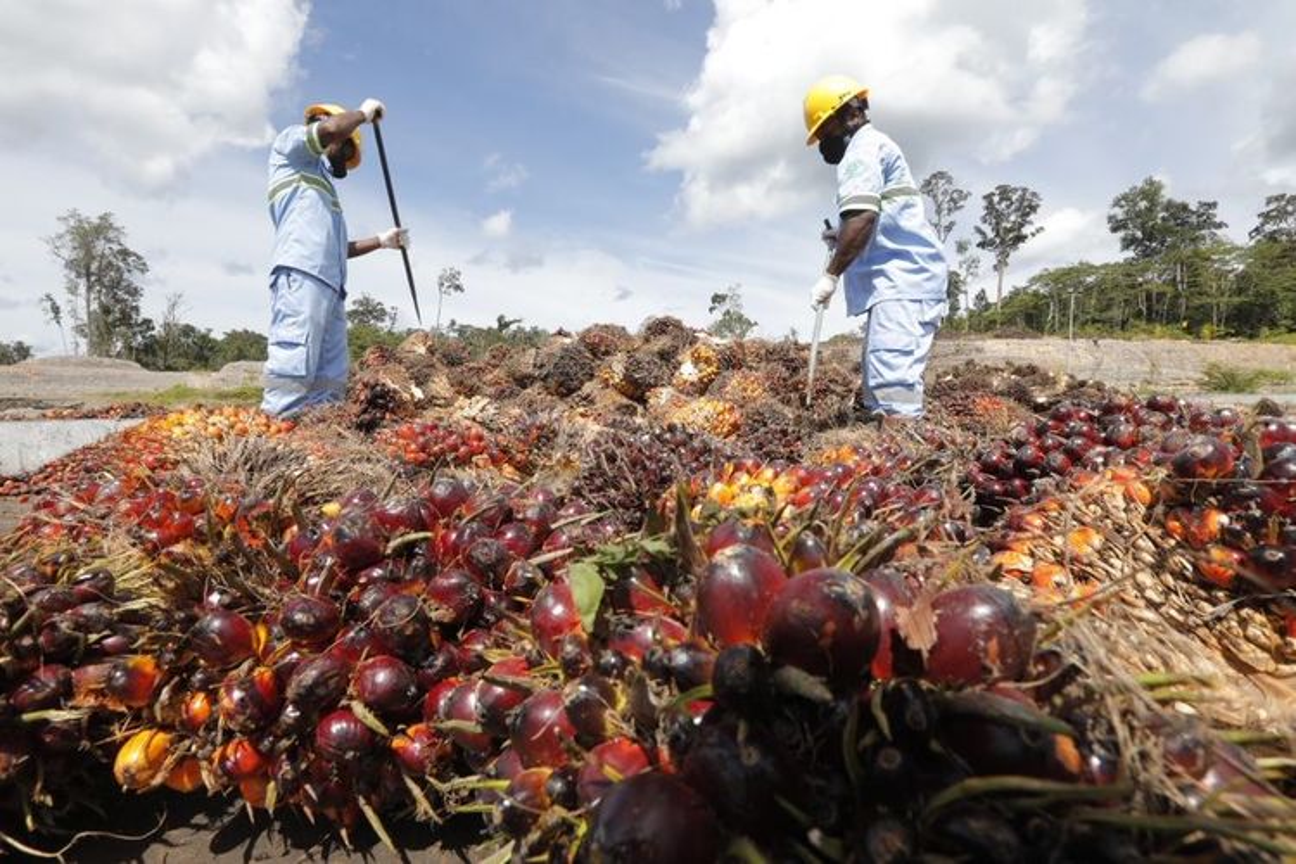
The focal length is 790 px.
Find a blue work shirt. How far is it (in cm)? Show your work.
Pixel: (895, 230)
Opposite edges: (864, 125), (904, 299)
Size in pixels = √((904 - 864)² + (299 - 125)²) = 179 px
Physical size ≈ 79.4 cm
Distance = focal length · physical size / size in pixels = 790 · 79.4 / 179 = 350.4 cm
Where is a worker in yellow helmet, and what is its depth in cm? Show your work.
Pixel: (876, 247)
Opposite edges: (842, 75), (914, 417)
Size in pixels = √((914 - 842)² + (417 - 75)²) = 349 px
Physical size ≈ 154.9 cm
Distance = focal length · physical size / size in pixels = 790 · 154.9 / 349 = 350.6 cm
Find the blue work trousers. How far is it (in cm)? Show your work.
Pixel: (304, 344)
Opposite edges: (301, 410), (306, 273)
Size in pixels = √((306 - 301)² + (410 - 273)²) = 137 px
Physical size ≈ 62.1 cm
Distance = focal length · physical size / size in pixels = 790 · 62.1 / 137 = 358.1 cm
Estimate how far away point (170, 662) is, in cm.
130.0
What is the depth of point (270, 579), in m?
1.354
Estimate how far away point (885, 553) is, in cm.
110.1
